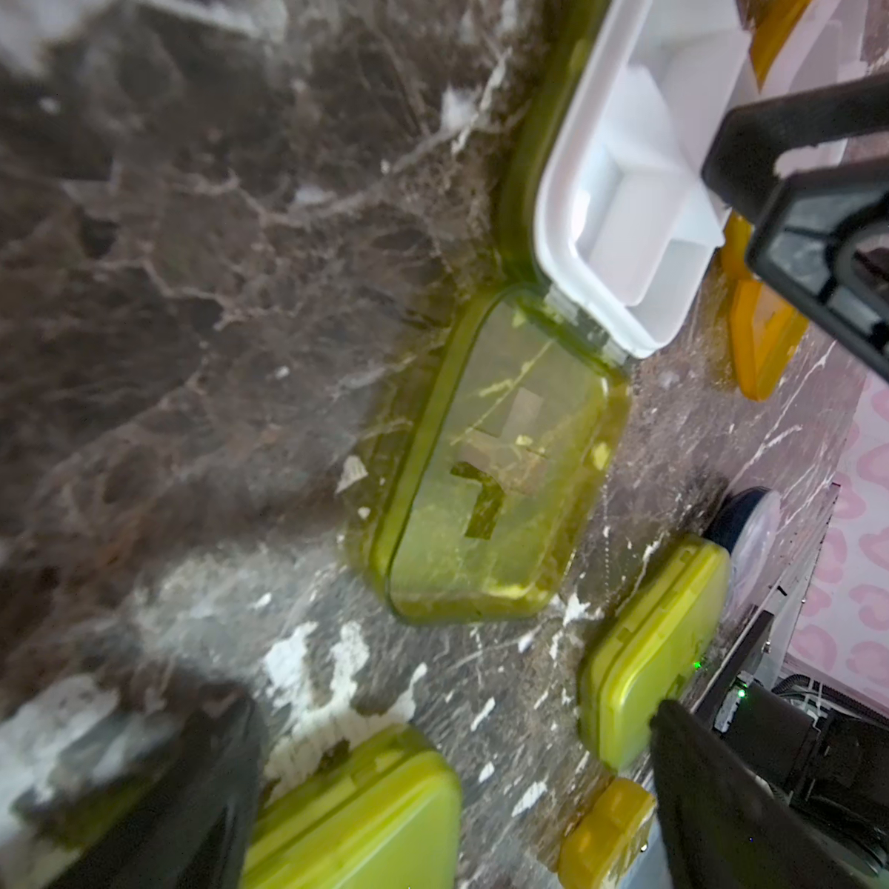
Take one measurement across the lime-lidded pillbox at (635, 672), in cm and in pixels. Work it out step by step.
Real size ≈ 10.3 cm
Endpoints: (588, 747), (716, 544)
Apparent size = √((716 − 588)² + (747 − 544)²) = 240 px
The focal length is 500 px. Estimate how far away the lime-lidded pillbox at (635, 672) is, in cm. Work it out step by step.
Distance = focal length × real size ÷ apparent size = 500 × 10.3 ÷ 240 = 21.5 cm
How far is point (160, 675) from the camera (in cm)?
8.1
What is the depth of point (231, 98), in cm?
6.4
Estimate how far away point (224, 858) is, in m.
0.079
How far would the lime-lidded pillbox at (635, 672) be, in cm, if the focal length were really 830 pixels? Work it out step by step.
Distance = focal length × real size ÷ apparent size = 830 × 10.3 ÷ 240 = 35.6 cm
